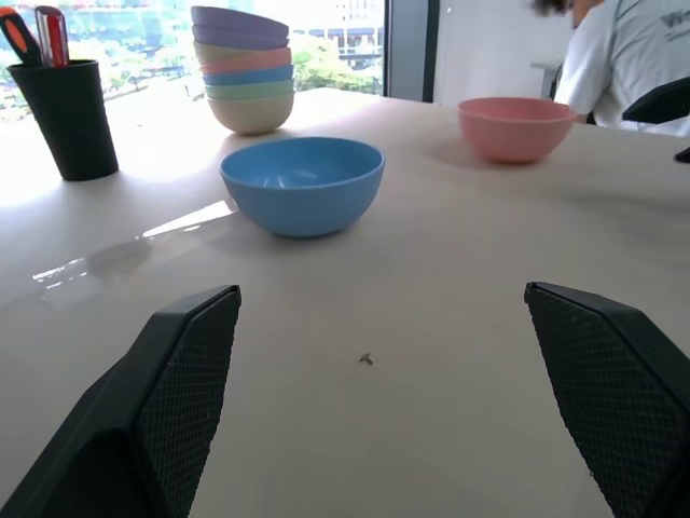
white shirt position in the image: (631, 54)
